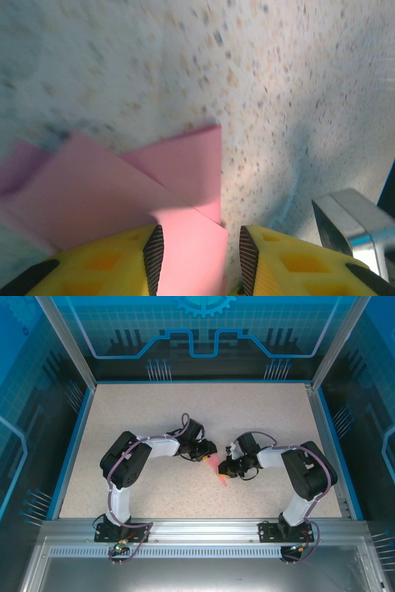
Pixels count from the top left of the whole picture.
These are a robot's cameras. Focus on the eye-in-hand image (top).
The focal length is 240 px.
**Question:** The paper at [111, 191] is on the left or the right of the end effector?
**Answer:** left

